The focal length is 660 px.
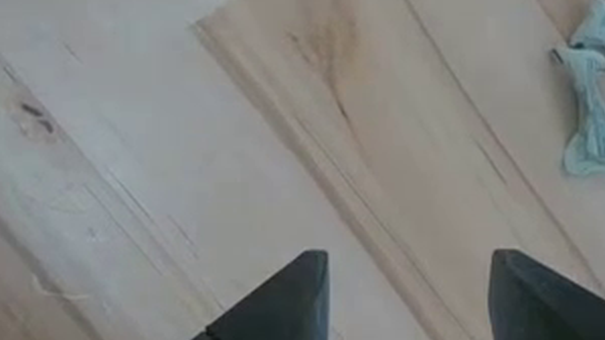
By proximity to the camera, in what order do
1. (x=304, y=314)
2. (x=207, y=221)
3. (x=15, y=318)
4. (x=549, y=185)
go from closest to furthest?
(x=304, y=314), (x=15, y=318), (x=207, y=221), (x=549, y=185)

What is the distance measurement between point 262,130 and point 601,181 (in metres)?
0.145

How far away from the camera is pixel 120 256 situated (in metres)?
0.183

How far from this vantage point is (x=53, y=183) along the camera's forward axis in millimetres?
181

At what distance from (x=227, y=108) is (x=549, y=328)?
0.141m

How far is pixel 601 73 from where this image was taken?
27.0 cm

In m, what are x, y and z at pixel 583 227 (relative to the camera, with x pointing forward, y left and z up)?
(0.250, -0.111, -0.023)

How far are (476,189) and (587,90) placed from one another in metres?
0.067

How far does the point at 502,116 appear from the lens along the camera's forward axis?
246 millimetres

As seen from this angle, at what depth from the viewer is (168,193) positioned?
7.56 inches

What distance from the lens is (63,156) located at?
183mm

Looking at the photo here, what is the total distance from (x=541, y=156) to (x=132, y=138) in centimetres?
15.3

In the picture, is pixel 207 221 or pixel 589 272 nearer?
pixel 207 221

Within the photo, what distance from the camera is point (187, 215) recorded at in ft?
0.632

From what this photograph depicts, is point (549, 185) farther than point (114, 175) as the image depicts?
Yes

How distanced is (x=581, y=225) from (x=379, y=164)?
0.092 m

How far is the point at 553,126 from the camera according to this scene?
25.5cm

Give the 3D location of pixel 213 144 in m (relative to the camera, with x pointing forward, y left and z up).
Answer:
(0.200, 0.026, 0.008)

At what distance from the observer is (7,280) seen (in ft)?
0.564

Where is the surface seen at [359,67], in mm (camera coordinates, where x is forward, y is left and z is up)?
(226, -20, 35)

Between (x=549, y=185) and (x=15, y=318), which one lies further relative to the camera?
(x=549, y=185)

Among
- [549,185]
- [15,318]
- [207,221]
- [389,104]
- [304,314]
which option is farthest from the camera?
[549,185]

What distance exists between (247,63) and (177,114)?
0.095 ft
